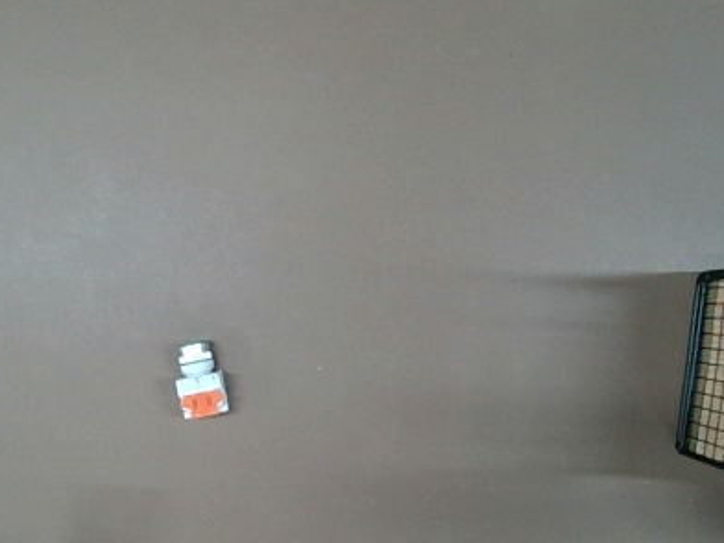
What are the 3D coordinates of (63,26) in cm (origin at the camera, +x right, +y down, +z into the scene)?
(-25.5, -20.8, 61.0)

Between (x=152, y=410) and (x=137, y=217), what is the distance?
167mm

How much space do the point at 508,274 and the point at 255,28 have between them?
30.0cm

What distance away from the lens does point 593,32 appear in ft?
2.13

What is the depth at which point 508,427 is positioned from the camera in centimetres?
62.2

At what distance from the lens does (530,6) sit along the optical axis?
25.39 inches

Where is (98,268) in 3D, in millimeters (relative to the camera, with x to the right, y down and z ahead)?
(-226, -3, 600)

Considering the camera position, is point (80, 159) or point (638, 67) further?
point (638, 67)

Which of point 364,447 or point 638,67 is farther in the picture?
point 638,67

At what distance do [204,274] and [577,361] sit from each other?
0.33 meters

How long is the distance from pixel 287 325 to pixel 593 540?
0.33 m

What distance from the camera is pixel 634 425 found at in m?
0.63

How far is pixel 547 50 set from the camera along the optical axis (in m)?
0.64

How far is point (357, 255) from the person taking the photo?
0.62 metres

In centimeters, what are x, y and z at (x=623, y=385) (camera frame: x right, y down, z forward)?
(22.4, 9.9, 63.3)

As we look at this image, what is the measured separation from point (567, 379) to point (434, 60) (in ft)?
0.97

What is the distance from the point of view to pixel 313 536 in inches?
23.69

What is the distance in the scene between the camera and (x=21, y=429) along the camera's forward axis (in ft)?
1.92

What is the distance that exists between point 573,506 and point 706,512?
116 mm

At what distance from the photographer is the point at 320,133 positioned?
2.044ft
